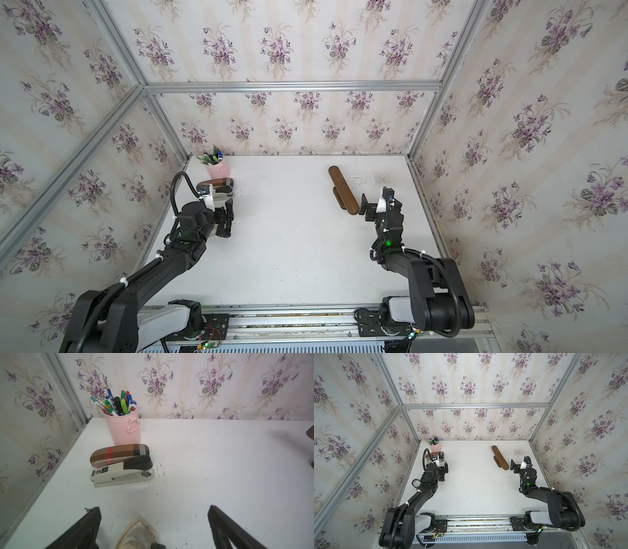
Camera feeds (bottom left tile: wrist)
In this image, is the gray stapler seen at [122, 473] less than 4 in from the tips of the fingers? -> nope
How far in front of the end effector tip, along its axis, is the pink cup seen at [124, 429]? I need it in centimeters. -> 22.1
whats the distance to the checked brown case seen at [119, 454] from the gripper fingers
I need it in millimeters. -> 213
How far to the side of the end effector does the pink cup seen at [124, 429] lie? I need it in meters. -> 0.083 left
